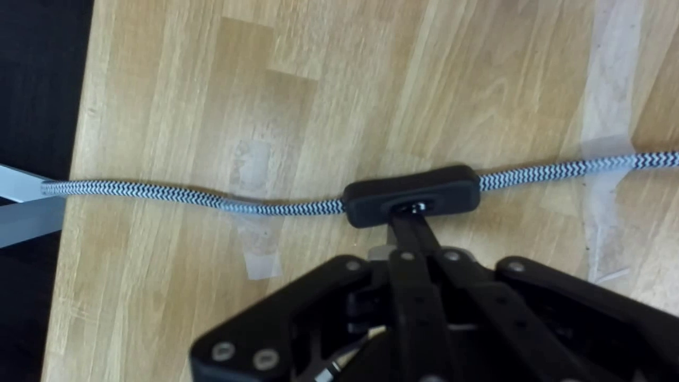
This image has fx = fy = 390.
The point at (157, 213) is 0.0 centimetres above the table.
